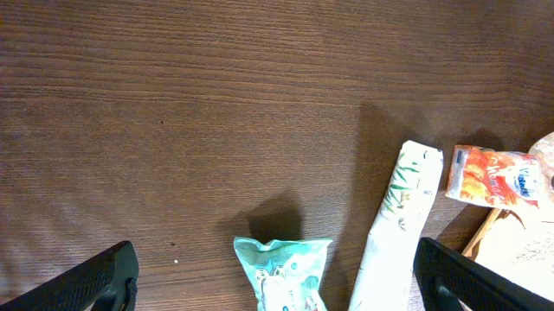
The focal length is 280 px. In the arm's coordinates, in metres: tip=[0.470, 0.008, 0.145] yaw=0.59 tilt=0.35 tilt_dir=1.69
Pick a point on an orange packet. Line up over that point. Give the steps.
Orange packet: pixel (495, 180)
Where the gripper would land: (248, 168)
Error right in the picture ≈ 0.225 m
Error up in the picture ≈ -0.011 m
Picture right, in the arm's axes = (cos(yaw), sin(yaw)) = (cos(0.59), sin(0.59)) = (0.831, 0.556)
Picture up, in the arm's axes = (-sin(yaw), cos(yaw)) = (-0.556, 0.831)
Move = error right * picture right + error up * picture up = 0.225 * (0.831, 0.556) + (-0.011) * (-0.556, 0.831) = (0.193, 0.116) m
Goal = tip + move = (0.470, 0.008) + (0.193, 0.116) = (0.663, 0.124) m
Length of the move = sqrt(0.193^2 + 0.116^2) = 0.225 m
Already lined up (within 0.02 m)? 0.225 >= 0.02, so no
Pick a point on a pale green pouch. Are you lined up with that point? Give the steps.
Pale green pouch: pixel (283, 263)
Where the gripper would land: (248, 168)
Error right in the picture ≈ 0.025 m
Error up in the picture ≈ -0.072 m
Picture right, in the arm's axes = (cos(yaw), sin(yaw)) = (cos(0.59), sin(0.59)) = (0.831, 0.556)
Picture up, in the arm's axes = (-sin(yaw), cos(yaw)) = (-0.556, 0.831)
Move = error right * picture right + error up * picture up = 0.025 * (0.831, 0.556) + (-0.072) * (-0.556, 0.831) = (0.061, -0.046) m
Goal = tip + move = (0.470, 0.008) + (0.061, -0.046) = (0.531, -0.038) m
Length of the move = sqrt(0.061^2 + (-0.046)^2) = 0.076 m
Lined up (within 0.02 m)? 0.076 >= 0.02, so no
